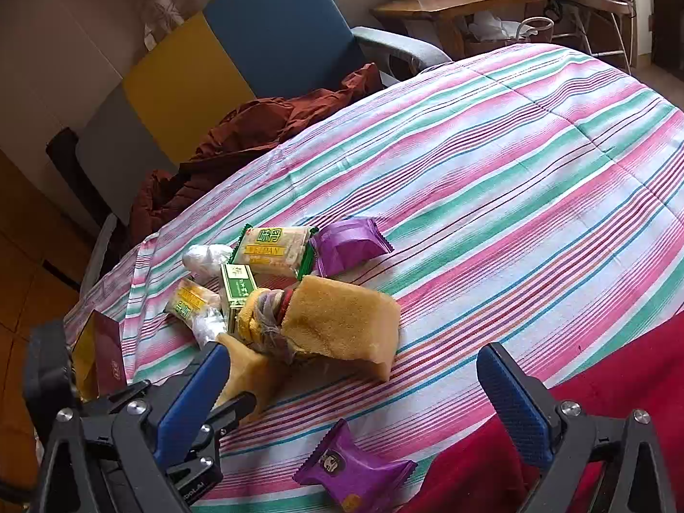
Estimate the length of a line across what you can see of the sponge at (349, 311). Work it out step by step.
True size: about 4.2 cm
Endpoints: (332, 357), (359, 286)
Size in the image = sqrt((359 - 332)^2 + (357 - 286)^2) = 76 px
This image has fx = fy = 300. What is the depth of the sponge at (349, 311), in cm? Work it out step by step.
Distance = focal length * true size / size in the image = 300 * 4.2 / 76 = 16.6 cm
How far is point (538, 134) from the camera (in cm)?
26.8
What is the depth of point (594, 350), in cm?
14.5
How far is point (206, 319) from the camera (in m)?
0.26
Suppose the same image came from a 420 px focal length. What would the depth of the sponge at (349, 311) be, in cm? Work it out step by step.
Distance = focal length * true size / size in the image = 420 * 4.2 / 76 = 23.2 cm
